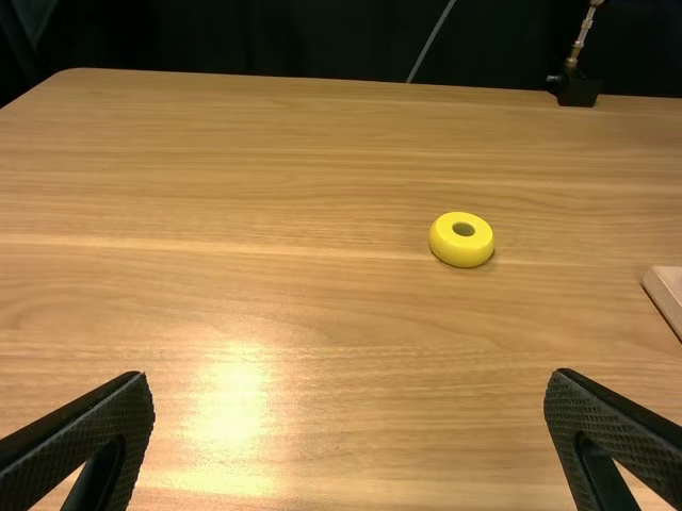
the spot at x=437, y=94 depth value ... 21.6 in.
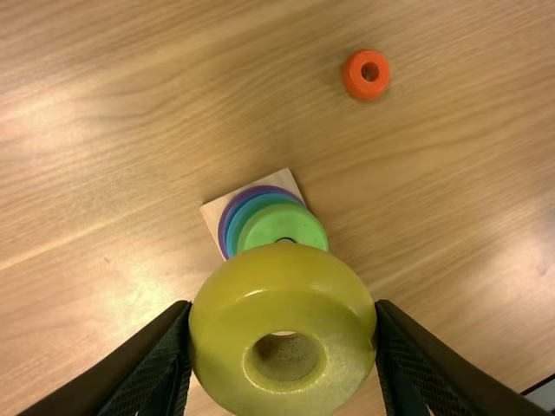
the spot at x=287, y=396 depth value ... 3.3 in.
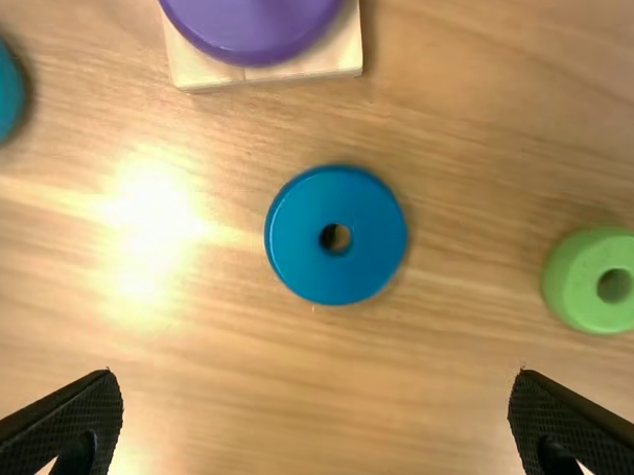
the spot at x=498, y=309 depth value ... 8.4 in.
